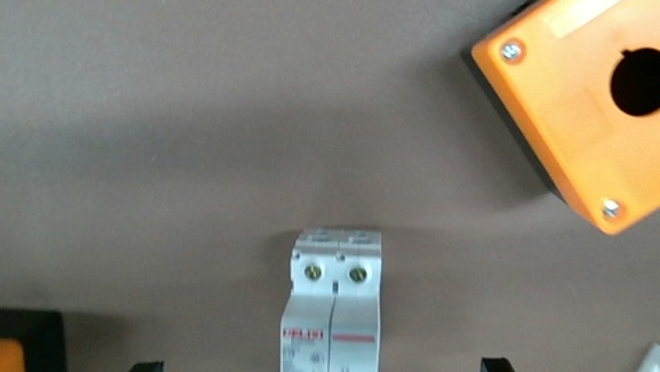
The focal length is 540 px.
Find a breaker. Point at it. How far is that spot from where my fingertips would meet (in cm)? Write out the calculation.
Where the fingertips would meet: at (322, 369), depth: about 16.4 cm
Breaker: at (332, 314), depth: about 20.0 cm
Ahead = object depth - fingertip depth = 20.0 - 16.4 = 3.6 cm
Right of the fingertips: about 0.1 cm
Down from the fingertips: about -0.8 cm
Total distance = sqrt(ahead^2 + right^2 + down^2) = sqrt(3.6^2 + 0.1^2 + (-0.8)^2) = 3.7 cm
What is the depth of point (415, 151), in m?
0.24
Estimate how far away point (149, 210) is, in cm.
25.4
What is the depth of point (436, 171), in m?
0.24
